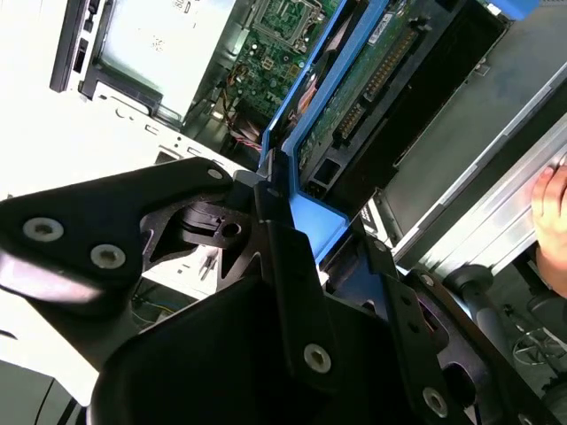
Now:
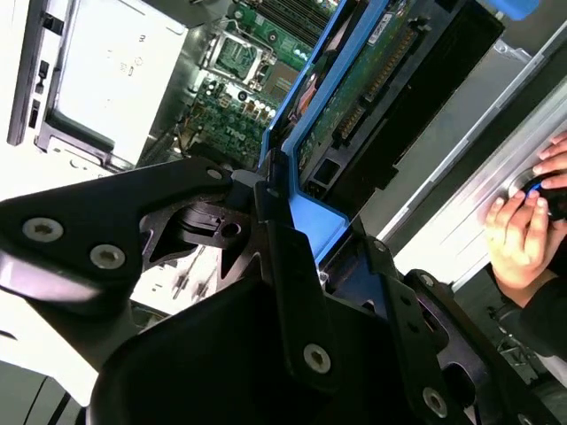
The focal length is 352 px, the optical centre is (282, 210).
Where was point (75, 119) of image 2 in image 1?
[123, 63]
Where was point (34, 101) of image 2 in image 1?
[82, 40]
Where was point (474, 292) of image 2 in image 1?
[491, 289]
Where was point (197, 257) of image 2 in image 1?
hidden
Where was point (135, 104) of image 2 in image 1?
[190, 47]
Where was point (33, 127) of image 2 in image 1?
[78, 71]
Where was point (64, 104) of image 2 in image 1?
[112, 46]
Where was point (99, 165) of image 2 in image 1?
[147, 114]
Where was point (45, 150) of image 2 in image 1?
[90, 98]
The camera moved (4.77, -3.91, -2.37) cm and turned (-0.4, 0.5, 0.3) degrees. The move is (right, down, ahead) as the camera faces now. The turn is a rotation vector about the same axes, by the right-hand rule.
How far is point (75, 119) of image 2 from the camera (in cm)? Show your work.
Match in image 1: (123, 63)
Lens distortion: small
Corrected for the turn = (123, 63) rotated by (0.4, -0.5, -0.3) degrees = (118, 60)
Shift in y = 60 - 119 = -59 px
Pixels from centre = 60 - 210 = -150 px
Depth = (focal length × move down - pixels from centre × move ahead) / shift = (352 × (-3.91) - (-150) × (-2.37)) / (-59) = (-1376.32 - 355.5) / (-59) = -1731.82 / (-59) = 29.4 cm
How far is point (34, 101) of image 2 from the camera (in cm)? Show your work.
Match in image 1: (82, 40)
Lens distortion: small
Corrected for the turn = (82, 40) rotated by (0.4, -0.5, -0.3) degrees = (76, 37)
Shift in y = 37 - 101 = -64 px
Pixels from centre = 37 - 210 = -173 px
Depth = (focal length × move down - pixels from centre × move ahead) / shift = (352 × (-3.91) - (-173) × (-2.37)) / (-64) = (-1376.32 - 410.01) / (-64) = -1786.33 / (-64) = 27.9 cm
